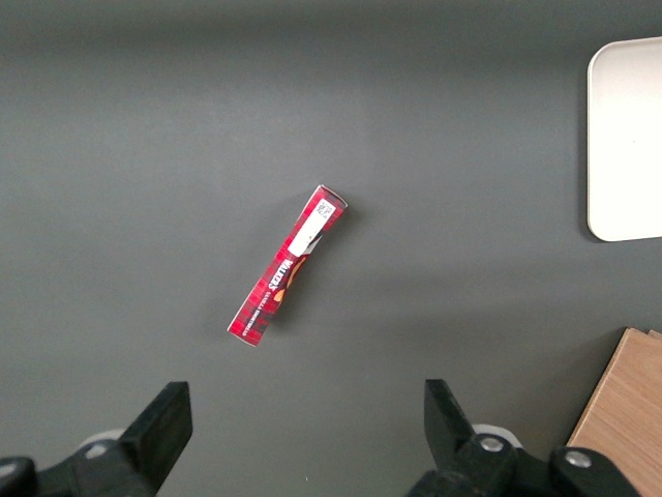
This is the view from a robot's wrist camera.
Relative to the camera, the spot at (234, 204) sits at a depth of 55.0 cm.
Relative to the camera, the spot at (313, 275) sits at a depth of 56.8 cm.
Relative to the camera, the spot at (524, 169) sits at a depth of 54.4 cm.
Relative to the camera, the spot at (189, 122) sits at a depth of 53.4 cm.
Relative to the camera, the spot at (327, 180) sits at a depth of 54.5 cm.
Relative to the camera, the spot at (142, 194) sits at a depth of 54.8 cm.
